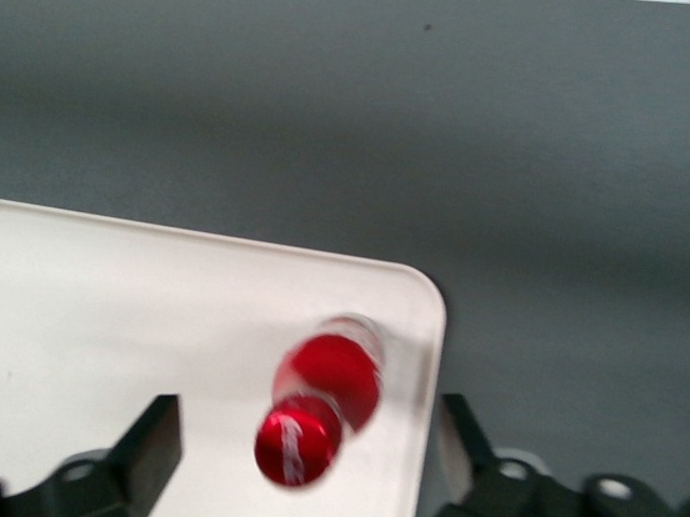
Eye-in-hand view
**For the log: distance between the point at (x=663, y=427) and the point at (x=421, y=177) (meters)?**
~0.232 m

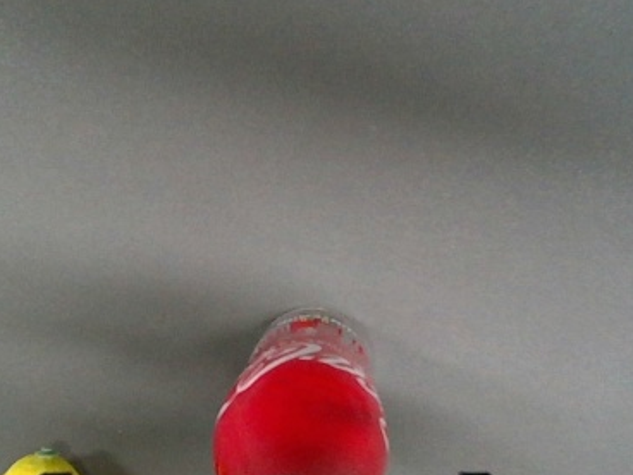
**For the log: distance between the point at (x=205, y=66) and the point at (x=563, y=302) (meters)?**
~0.195 m

